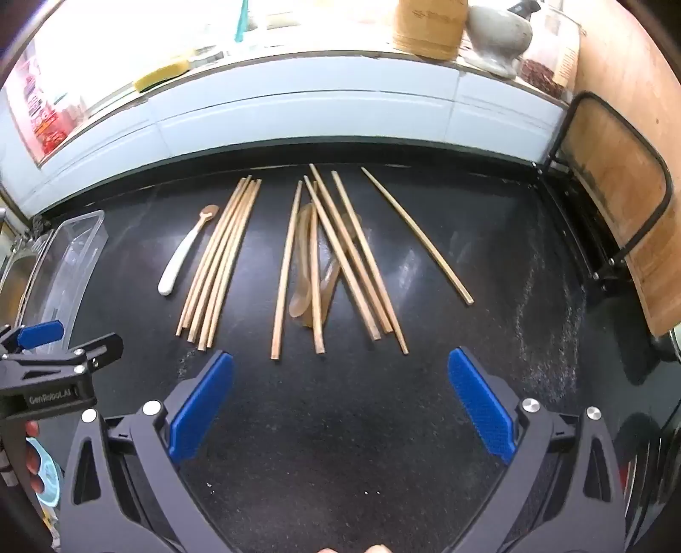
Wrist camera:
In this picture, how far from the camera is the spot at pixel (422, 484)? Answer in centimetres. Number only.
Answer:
17.0
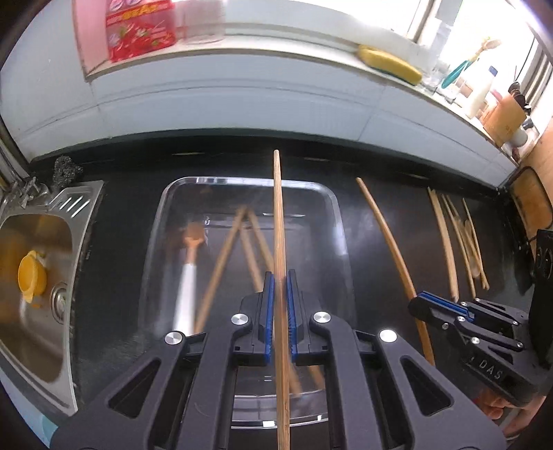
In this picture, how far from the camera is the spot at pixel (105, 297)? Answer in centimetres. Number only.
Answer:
19.3
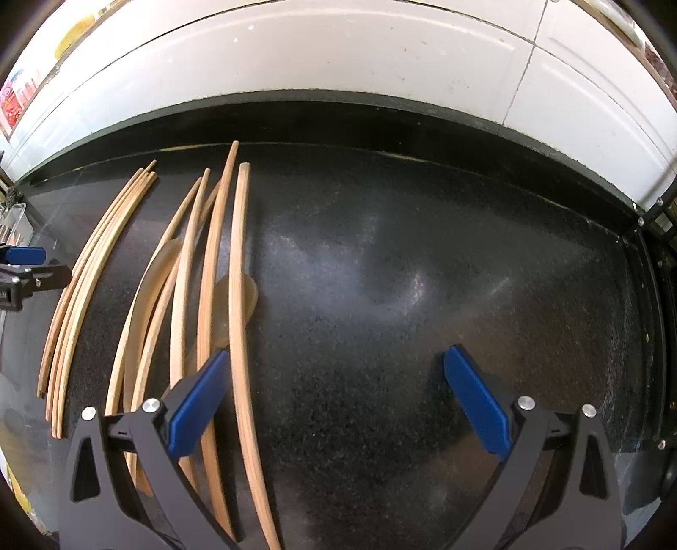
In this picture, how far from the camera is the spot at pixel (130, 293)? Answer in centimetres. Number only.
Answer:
13.2
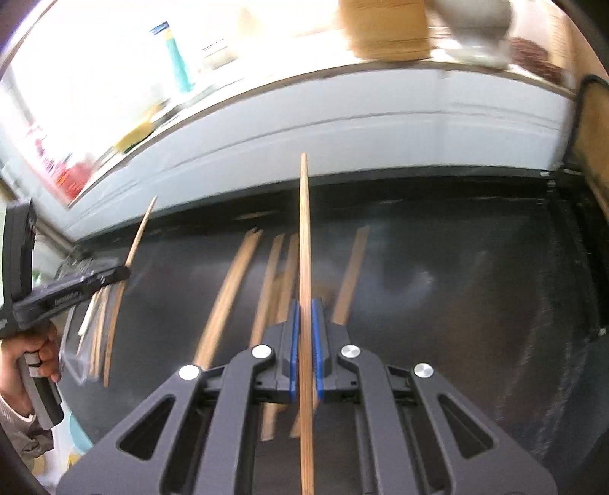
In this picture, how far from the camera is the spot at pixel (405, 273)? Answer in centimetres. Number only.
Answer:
23.6
